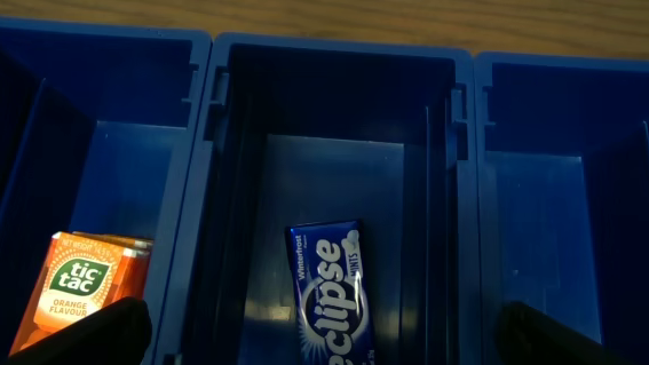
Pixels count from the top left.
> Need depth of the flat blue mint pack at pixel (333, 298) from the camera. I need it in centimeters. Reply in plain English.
Seen from the camera, the flat blue mint pack at pixel (333, 298) lies at a depth of 16.7 cm.
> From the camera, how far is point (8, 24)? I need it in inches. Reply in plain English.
The distance from the camera to point (8, 24) is 5.7 in.
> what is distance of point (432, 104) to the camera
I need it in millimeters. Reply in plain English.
The z-distance from the camera to point (432, 104) is 167 mm.
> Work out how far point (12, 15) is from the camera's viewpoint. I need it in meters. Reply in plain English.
Measured from the camera, point (12, 15) is 0.248 m away.
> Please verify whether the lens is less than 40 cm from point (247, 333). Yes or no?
Yes.
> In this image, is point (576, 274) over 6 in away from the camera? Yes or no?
Yes.
